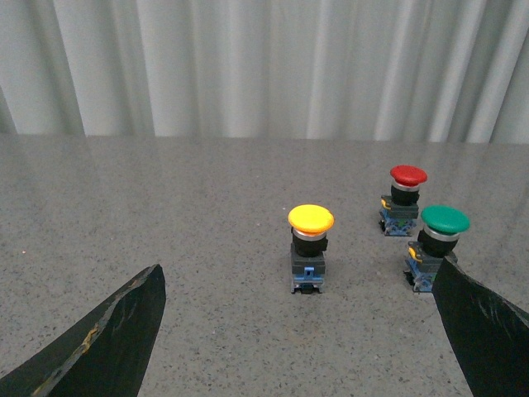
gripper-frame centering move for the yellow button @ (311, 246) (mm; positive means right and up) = [29, -102]
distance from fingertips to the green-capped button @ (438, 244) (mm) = 222
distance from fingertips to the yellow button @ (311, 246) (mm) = 177
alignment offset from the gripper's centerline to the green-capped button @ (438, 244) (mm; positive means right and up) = [137, -101]
